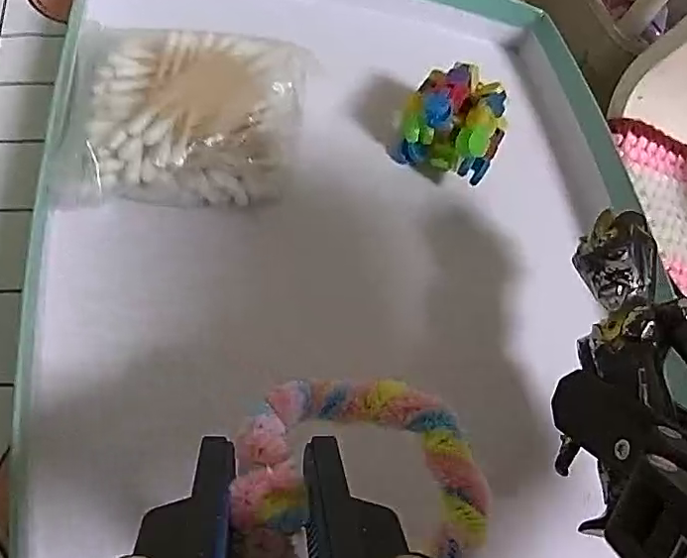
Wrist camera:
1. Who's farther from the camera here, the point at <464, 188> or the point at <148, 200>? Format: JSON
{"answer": "point at <464, 188>"}
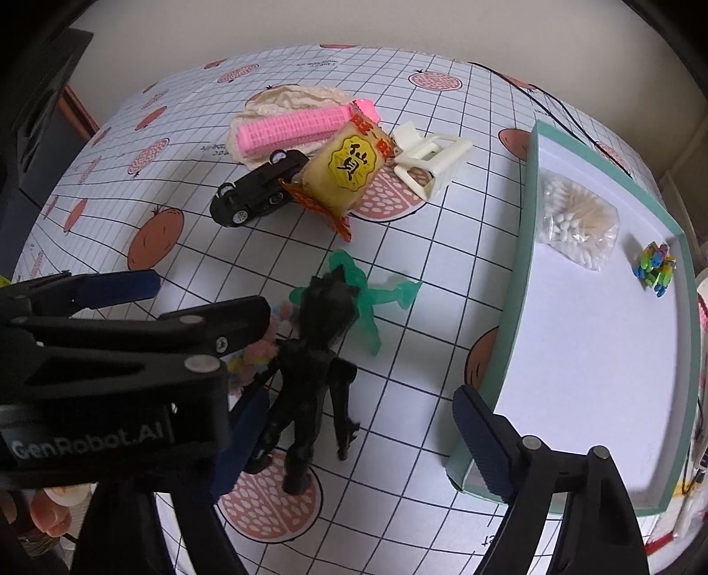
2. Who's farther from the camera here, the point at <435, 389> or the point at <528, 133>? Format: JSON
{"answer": "point at <528, 133>"}
